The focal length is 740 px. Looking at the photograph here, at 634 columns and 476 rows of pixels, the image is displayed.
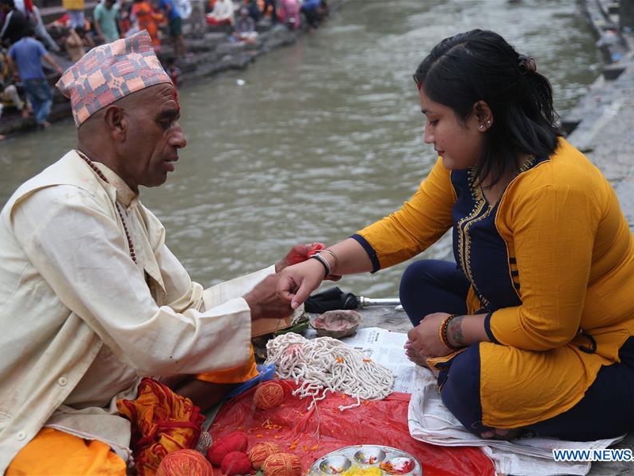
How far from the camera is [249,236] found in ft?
23.3

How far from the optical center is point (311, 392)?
3.14 m

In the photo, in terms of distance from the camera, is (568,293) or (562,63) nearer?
(568,293)

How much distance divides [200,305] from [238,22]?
16634mm

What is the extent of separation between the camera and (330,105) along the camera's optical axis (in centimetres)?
1213

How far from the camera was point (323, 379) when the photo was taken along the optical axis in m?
3.20

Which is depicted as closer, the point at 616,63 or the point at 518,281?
the point at 518,281

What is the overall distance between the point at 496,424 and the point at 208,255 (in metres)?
4.51

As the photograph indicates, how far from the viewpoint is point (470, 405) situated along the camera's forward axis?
255cm

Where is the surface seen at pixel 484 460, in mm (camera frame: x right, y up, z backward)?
(586, -777, -2597)

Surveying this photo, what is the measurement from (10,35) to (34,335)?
1019 centimetres

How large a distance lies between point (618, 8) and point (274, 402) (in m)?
16.9

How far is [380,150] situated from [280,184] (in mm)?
1613

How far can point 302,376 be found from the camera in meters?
3.23

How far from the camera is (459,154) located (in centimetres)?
254

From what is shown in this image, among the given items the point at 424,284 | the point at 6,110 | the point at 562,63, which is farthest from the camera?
the point at 562,63

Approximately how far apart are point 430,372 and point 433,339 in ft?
1.24

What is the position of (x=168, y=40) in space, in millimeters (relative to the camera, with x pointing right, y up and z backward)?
(-3258, 4336, -16330)

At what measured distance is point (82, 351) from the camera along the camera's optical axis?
2.41m

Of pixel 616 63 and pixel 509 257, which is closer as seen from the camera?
pixel 509 257

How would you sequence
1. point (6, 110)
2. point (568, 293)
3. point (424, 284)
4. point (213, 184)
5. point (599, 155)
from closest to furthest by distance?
point (568, 293) < point (424, 284) < point (599, 155) < point (213, 184) < point (6, 110)

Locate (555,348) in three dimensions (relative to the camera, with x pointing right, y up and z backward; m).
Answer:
(0.81, -0.38, -2.53)

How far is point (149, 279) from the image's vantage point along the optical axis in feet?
9.38
